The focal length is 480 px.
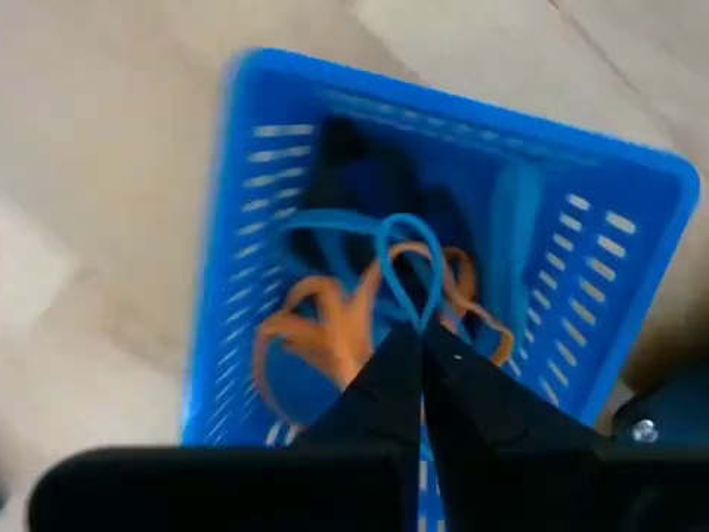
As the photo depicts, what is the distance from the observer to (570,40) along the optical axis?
5.99 inches

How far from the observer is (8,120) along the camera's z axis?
18.1 centimetres

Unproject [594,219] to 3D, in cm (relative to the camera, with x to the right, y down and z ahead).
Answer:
(7.4, -1.4, 14.3)

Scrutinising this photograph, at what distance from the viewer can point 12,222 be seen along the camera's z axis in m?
0.194

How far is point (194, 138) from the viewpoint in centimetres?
17.6

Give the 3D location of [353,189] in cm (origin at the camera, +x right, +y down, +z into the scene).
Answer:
(0.0, -2.5, 15.8)

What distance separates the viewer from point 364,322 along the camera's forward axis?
0.139 metres

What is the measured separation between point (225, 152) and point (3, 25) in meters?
0.118

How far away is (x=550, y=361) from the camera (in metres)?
0.152

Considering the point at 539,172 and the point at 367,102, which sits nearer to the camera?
the point at 367,102

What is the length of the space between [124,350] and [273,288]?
85 mm

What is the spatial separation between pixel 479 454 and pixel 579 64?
0.461ft

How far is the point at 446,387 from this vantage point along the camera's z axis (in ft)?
0.261

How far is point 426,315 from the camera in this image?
144 millimetres

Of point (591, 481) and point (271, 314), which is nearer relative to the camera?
point (591, 481)

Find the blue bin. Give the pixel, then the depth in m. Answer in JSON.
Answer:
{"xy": [618, 222], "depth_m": 0.131}

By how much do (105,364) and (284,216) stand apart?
11.7 cm

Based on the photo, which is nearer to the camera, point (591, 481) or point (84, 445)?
point (591, 481)
